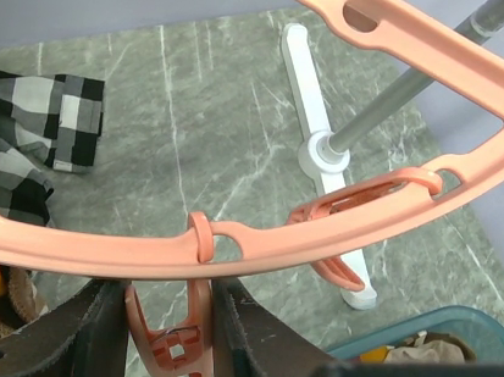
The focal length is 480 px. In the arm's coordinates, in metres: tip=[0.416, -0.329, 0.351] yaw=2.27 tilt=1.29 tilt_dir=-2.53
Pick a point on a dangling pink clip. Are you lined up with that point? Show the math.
Dangling pink clip: at (189, 334)
Going straight down, the gripper lands at: (173, 272)
Error right in the picture ≈ 0.005 m
Error up in the picture ≈ -0.019 m
Picture right, in the arm's axes = (cos(yaw), sin(yaw)) = (cos(2.27), sin(2.27)) = (-0.644, 0.765)
Picture up, in the arm's axes = (-sin(yaw), cos(yaw)) = (-0.765, -0.644)
Move = error right × picture right + error up × picture up = 0.005 × (-0.644, 0.765) + (-0.019) × (-0.765, -0.644) = (0.011, 0.016) m
Target = tip + move = (0.416, -0.329) + (0.011, 0.016) = (0.427, -0.313) m
Distance to move = √(0.011² + 0.016²) = 0.019 m
Lined up (within 0.02 m)? 0.019 < 0.02, so yes
